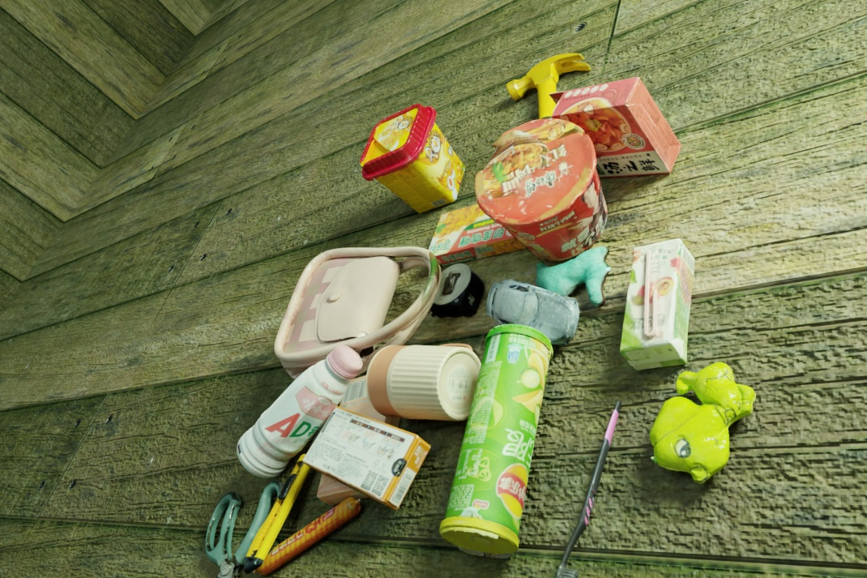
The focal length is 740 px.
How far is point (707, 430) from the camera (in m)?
0.603
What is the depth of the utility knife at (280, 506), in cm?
89.0
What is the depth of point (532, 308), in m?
0.784
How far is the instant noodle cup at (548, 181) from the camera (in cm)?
83.5
